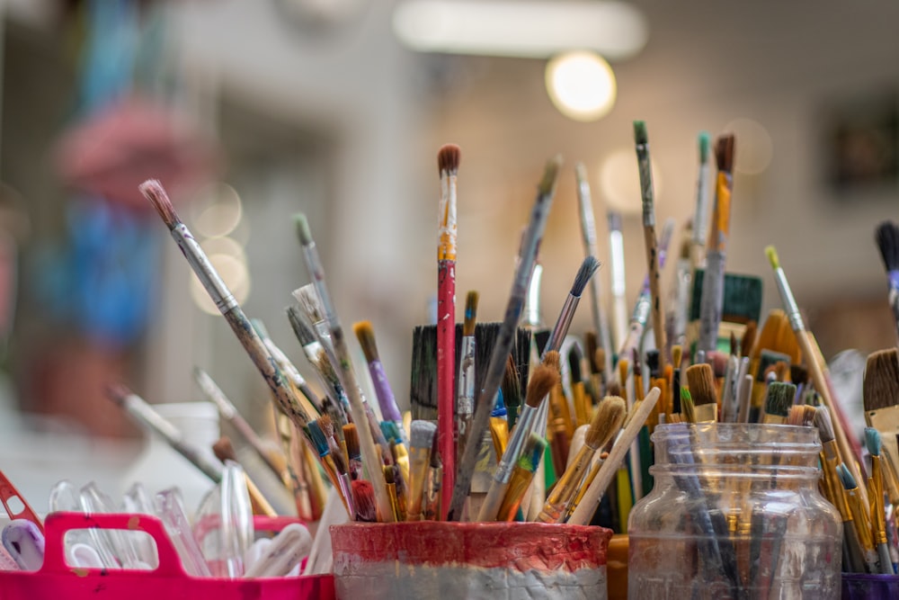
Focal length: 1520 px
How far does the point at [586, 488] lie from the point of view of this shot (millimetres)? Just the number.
741

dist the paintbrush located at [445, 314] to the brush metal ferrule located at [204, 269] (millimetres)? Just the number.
118

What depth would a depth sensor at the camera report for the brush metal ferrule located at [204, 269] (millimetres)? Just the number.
731

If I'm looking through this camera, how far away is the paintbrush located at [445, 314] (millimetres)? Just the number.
734

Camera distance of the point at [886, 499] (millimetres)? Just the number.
748

